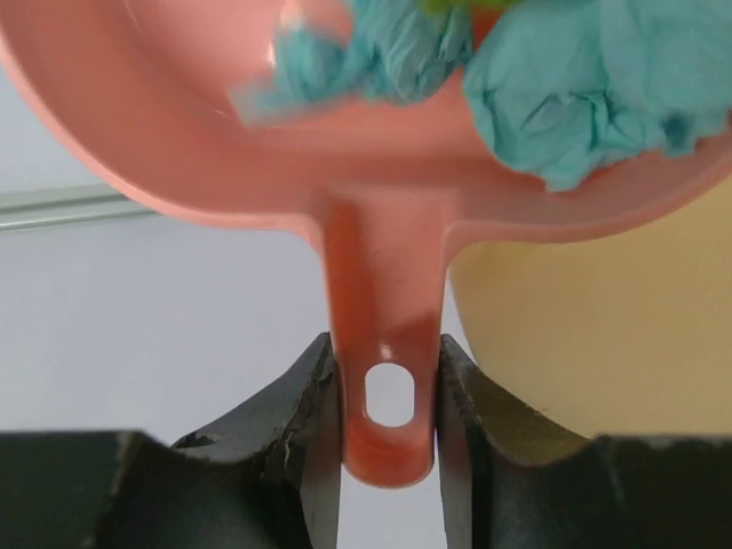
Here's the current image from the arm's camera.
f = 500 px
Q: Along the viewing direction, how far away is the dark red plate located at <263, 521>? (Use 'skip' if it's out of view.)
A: skip
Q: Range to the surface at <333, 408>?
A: The surface at <333, 408> sits 104 millimeters from the camera.
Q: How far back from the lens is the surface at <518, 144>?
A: Relative to the camera, the surface at <518, 144> sits at a depth of 103 millimeters.
